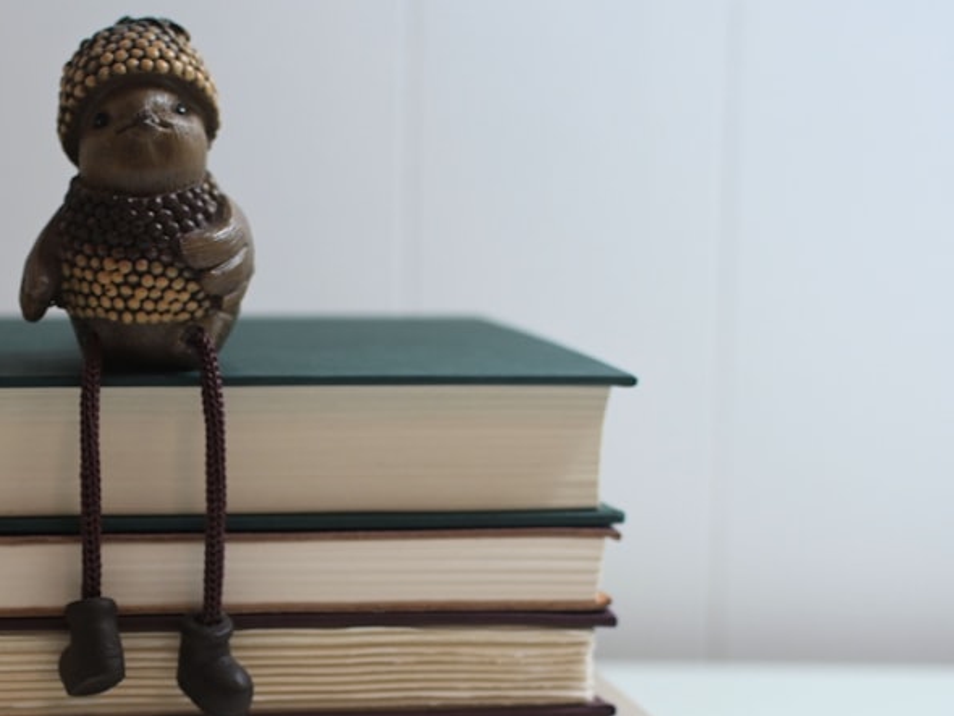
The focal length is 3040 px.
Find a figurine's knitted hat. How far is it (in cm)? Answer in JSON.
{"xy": [133, 65], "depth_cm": 64.1}
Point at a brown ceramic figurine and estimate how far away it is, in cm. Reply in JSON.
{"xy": [143, 304], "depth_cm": 64.5}
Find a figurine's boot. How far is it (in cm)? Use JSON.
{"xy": [214, 671], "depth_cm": 63.9}
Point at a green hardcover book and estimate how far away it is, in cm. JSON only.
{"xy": [152, 430], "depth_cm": 65.2}
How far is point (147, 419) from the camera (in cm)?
65.1
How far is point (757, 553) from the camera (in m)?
0.905
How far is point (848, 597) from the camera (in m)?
0.902
